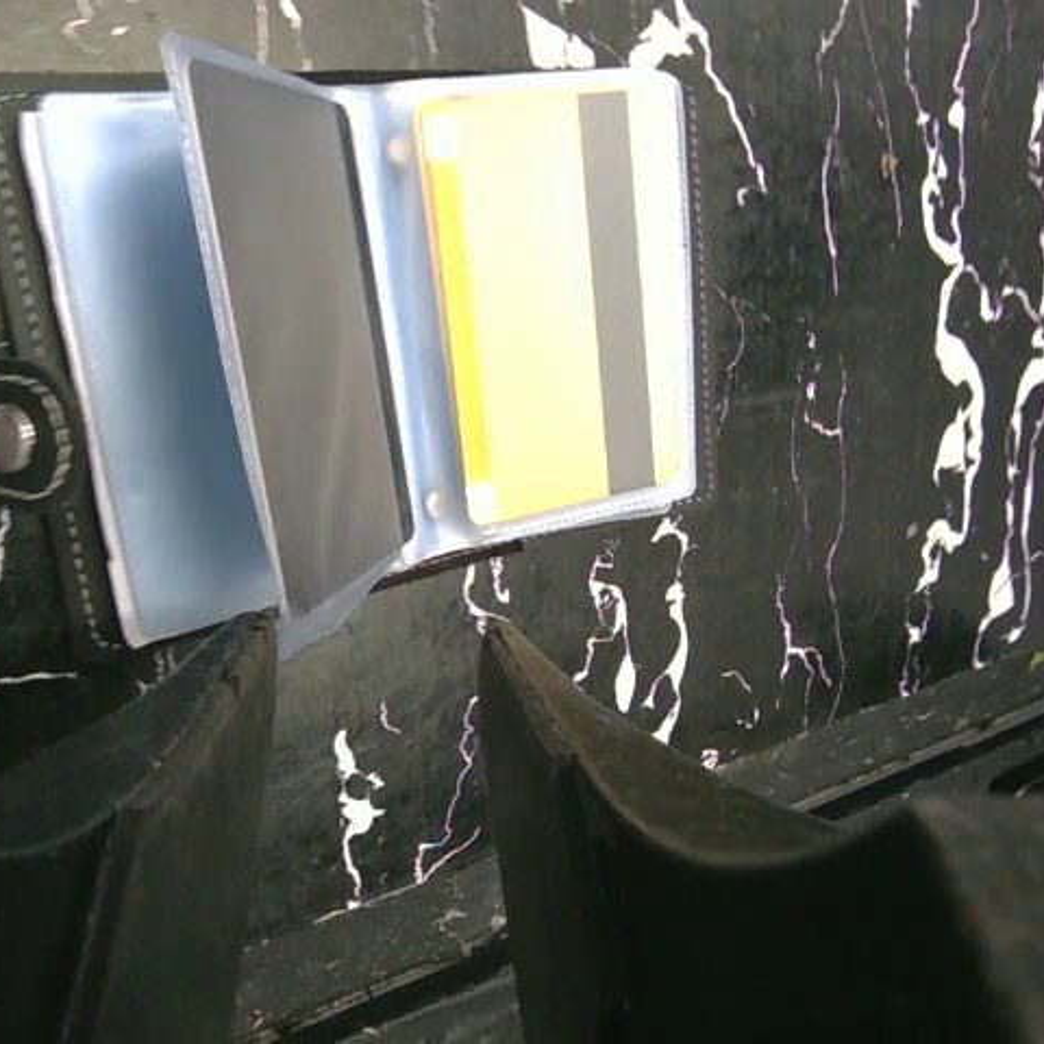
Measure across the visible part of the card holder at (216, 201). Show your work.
True size ~ 9.6 cm
Opposite edges: (303, 81), (329, 627)
Size in pixels = sqrt((329 - 303)**2 + (627 - 81)**2) = 547 px
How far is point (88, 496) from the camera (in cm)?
16.9
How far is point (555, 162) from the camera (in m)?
0.193
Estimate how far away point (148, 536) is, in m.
0.171
